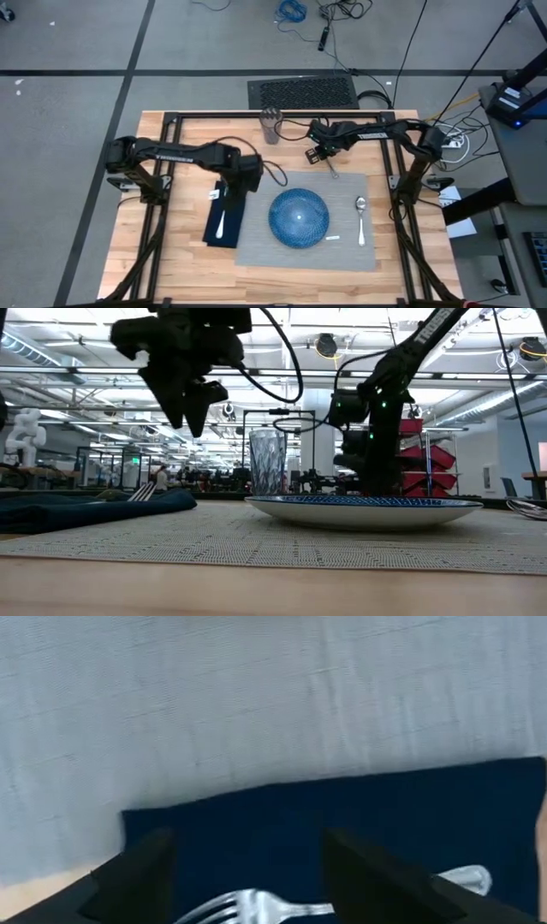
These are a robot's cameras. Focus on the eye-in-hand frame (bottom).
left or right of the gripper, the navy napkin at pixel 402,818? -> right
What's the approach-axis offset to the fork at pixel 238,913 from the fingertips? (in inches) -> 3.1
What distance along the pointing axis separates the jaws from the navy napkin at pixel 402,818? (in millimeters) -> 97
